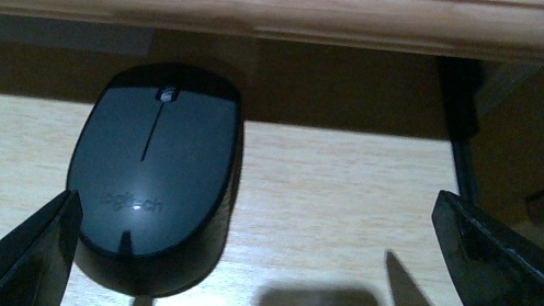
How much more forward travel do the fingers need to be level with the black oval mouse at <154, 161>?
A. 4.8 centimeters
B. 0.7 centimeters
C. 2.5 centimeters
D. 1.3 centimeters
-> A. 4.8 centimeters
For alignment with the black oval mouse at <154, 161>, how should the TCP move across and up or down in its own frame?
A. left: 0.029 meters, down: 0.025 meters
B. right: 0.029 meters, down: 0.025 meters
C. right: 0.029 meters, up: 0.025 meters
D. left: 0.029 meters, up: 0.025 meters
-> A. left: 0.029 meters, down: 0.025 meters
